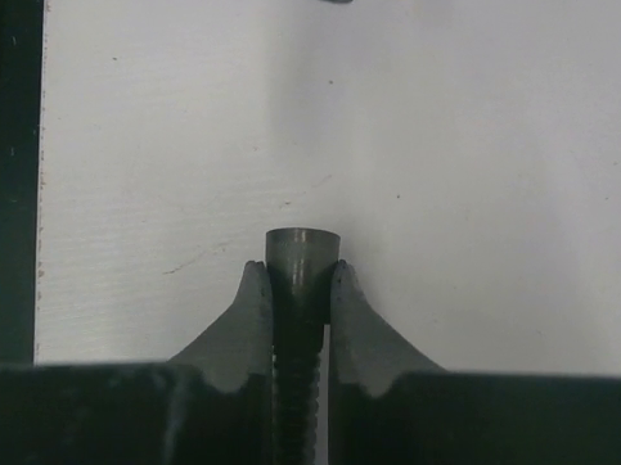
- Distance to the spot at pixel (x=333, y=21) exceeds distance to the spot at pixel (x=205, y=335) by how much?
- About 10.0 cm.
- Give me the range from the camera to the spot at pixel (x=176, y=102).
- Roughly 17.9 cm from the viewpoint.
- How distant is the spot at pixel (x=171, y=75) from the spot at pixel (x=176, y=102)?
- Somewhere around 1.2 cm.
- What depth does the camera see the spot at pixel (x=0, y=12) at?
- I'd estimate 19.2 cm.
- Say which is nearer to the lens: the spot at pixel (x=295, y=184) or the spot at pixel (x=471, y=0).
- The spot at pixel (x=295, y=184), I think.
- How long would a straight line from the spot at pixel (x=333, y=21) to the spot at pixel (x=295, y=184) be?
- About 7.2 cm apart.
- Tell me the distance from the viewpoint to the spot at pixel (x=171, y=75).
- It's 18.3 cm away.
